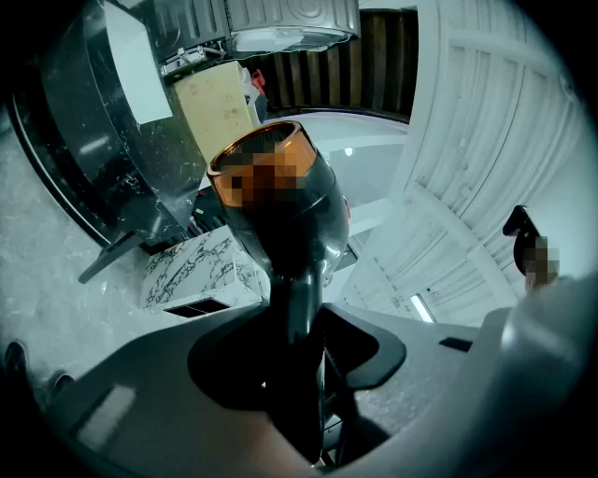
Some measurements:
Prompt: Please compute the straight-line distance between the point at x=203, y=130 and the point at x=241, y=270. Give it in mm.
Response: 1060 mm

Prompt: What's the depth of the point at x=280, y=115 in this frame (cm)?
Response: 205.5 cm

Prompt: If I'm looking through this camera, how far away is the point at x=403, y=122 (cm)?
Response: 133.7 cm

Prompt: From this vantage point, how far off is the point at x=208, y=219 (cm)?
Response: 117.3 cm

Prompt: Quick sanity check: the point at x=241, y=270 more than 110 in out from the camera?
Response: No

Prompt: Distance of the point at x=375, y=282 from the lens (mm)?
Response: 3022 mm

